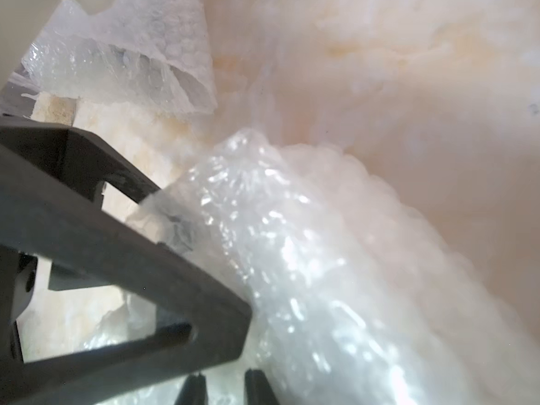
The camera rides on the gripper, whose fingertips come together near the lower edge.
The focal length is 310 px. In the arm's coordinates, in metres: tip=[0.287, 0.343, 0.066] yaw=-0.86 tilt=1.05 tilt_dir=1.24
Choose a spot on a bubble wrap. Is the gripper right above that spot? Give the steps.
Bubble wrap: at (132, 54)
Going straight down, the gripper lands at: (238, 392)
Offset right in the image ≈ -0.072 m
Offset up in the image ≈ 0.174 m
Image right, in the arm's axes = (cos(yaw), sin(yaw)) = (cos(-0.86), sin(-0.86)) = (0.652, -0.758)
Image up, in the arm's axes = (-sin(yaw), cos(yaw)) = (0.758, 0.652)
Move = offset right × image right + offset up × image up = -0.072 × (0.652, -0.758) + 0.174 × (0.758, 0.652) = (0.085, 0.168) m
New position = tip + move = (0.287, 0.343) + (0.085, 0.168) = (0.372, 0.511) m
Distance to move = √(0.085² + 0.168²) = 0.188 m
Lined up (within 0.02 m)? 0.188 ≥ 0.02, so no
